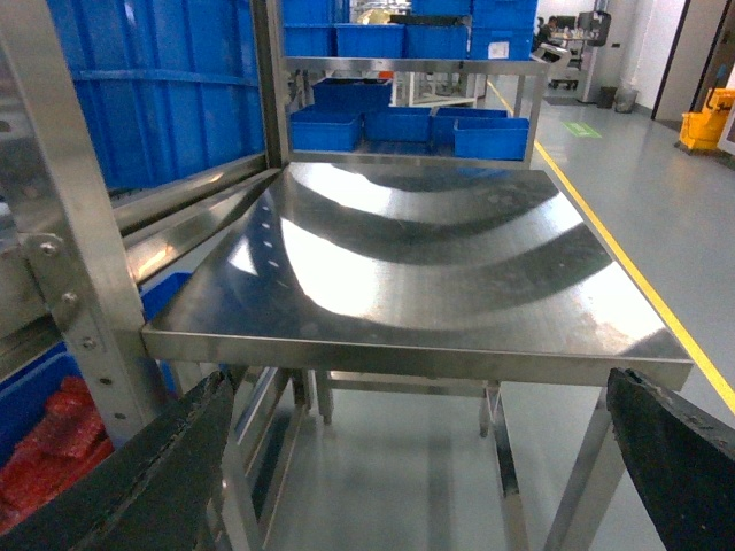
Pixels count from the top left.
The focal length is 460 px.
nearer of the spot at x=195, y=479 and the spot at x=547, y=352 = The spot at x=195, y=479.
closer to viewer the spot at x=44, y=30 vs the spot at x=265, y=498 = The spot at x=44, y=30.
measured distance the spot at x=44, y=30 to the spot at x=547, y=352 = 48.0 cm.
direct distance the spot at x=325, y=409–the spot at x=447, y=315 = 92.5 cm.
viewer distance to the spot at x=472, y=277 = 57.1 cm.
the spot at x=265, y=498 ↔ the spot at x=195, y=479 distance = 112.3 cm.
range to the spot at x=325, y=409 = 133.5 cm.
